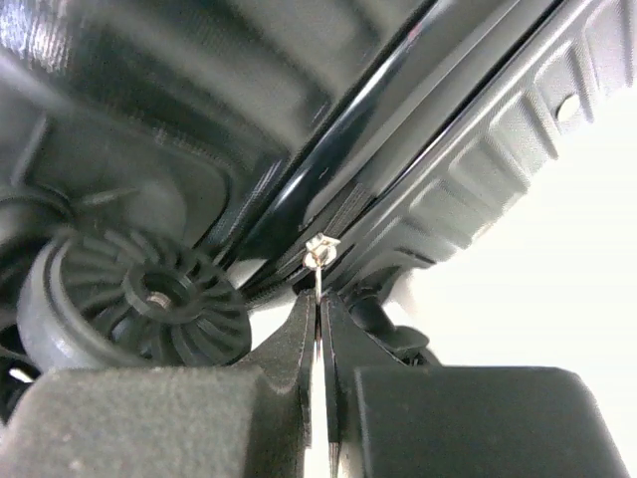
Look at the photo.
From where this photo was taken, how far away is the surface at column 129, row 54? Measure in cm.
The camera is 10 cm from the surface at column 129, row 54.
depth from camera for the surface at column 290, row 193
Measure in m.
Around 0.14 m.
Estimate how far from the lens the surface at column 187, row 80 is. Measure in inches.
4 in or so.
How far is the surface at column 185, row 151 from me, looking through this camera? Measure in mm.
The depth is 121 mm.
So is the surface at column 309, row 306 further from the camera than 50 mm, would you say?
Yes.
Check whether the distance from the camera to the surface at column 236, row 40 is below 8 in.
Yes.
